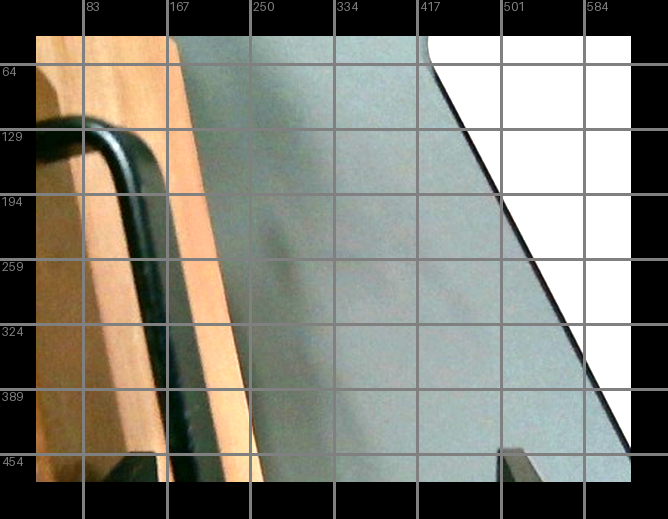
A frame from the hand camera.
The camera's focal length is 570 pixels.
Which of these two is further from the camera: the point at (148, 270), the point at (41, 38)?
point at (41, 38)
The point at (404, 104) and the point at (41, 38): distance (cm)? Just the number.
24.9
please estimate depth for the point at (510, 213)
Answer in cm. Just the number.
36.9
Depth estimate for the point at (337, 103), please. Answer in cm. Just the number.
39.8
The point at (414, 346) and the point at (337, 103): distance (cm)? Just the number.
17.7
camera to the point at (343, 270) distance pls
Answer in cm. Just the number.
40.0
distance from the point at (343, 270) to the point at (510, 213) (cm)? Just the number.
11.9
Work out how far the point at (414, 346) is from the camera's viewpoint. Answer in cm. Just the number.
38.9
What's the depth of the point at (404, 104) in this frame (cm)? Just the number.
38.6
